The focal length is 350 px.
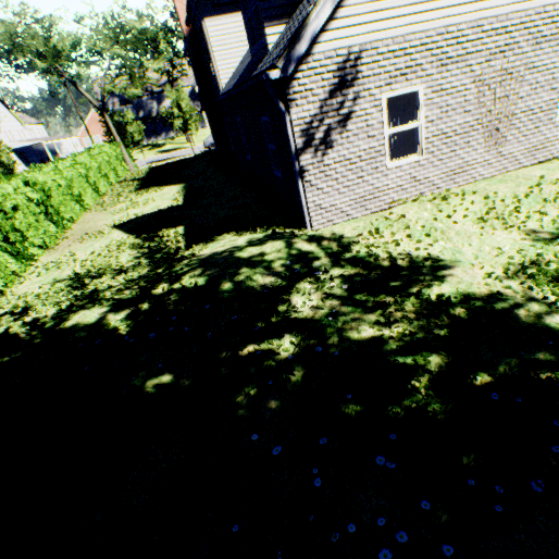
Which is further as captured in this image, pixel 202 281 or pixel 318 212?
pixel 318 212

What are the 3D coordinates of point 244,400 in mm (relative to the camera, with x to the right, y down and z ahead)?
(-417, 1477, 4216)

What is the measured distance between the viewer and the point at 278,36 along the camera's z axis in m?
8.02

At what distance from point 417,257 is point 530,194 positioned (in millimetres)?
3413

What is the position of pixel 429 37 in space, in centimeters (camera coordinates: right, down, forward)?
(319, -511, 735)

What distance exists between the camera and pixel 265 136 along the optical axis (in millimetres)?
10244

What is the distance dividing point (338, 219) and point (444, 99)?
3610 mm

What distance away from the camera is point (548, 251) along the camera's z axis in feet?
18.0

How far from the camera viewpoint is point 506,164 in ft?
29.6

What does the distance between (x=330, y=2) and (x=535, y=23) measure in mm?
5199

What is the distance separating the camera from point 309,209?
8.21 m

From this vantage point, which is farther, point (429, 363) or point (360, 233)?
point (360, 233)

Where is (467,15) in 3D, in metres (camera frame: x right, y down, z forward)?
(4.02, -5.61, 7.35)

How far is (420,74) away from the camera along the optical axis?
760cm

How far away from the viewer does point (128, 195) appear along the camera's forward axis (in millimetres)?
20198

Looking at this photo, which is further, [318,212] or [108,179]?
[108,179]

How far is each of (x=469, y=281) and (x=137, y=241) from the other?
9.80 metres

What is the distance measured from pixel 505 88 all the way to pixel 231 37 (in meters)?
11.5

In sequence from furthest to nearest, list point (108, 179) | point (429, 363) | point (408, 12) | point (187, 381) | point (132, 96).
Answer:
1. point (132, 96)
2. point (108, 179)
3. point (408, 12)
4. point (187, 381)
5. point (429, 363)

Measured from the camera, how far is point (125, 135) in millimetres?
39068

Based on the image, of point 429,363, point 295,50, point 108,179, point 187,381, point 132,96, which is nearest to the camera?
point 429,363

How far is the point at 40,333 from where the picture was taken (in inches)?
272

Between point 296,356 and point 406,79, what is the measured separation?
6630 mm
